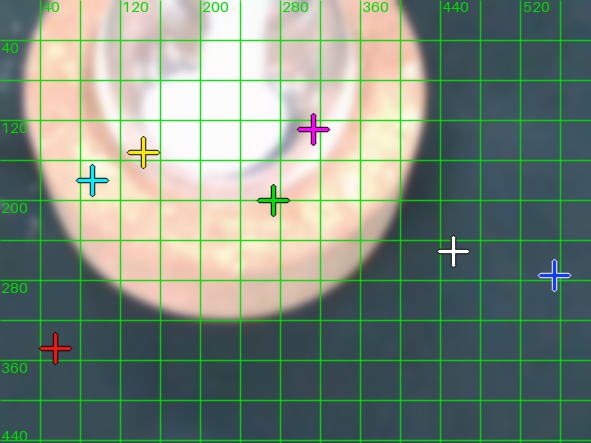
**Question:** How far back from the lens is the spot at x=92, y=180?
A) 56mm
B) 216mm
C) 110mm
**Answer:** B

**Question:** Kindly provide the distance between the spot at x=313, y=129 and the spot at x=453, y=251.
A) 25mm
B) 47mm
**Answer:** B

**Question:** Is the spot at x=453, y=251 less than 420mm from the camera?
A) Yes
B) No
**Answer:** A

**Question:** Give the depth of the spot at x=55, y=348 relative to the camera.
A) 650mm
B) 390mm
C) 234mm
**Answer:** C

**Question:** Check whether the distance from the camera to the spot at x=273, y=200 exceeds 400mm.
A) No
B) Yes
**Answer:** A

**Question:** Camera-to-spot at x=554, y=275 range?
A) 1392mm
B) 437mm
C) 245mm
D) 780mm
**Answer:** C

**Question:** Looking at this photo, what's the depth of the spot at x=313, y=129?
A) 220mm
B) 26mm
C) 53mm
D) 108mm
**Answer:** A

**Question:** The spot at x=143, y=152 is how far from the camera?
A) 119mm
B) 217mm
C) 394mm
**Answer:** B

